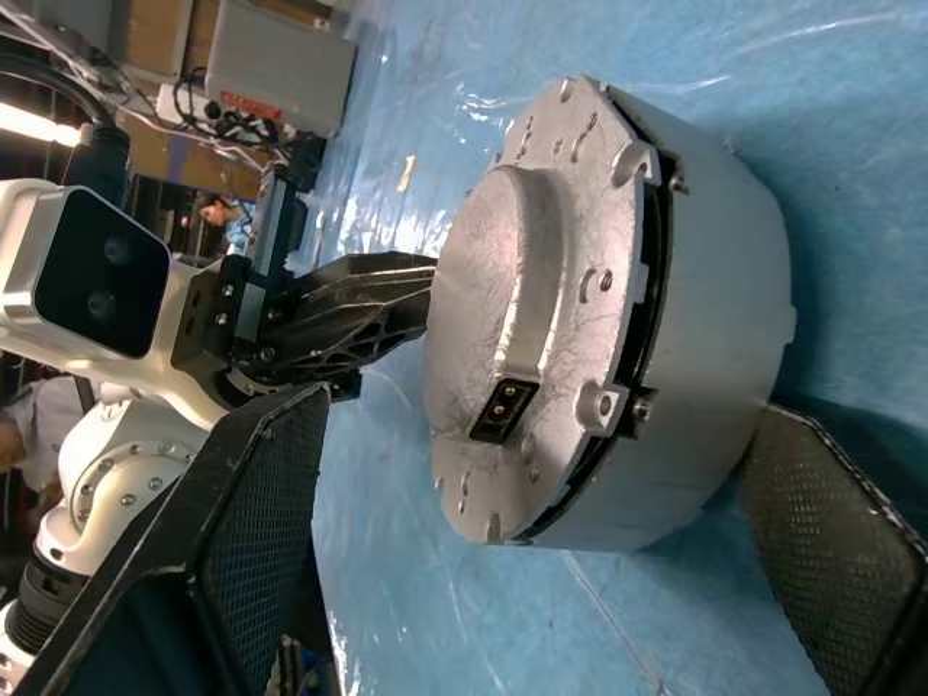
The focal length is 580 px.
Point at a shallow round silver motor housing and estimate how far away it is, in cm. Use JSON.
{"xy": [614, 318], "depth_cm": 7.5}
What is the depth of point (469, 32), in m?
0.297
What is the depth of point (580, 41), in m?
0.184
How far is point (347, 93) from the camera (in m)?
0.694
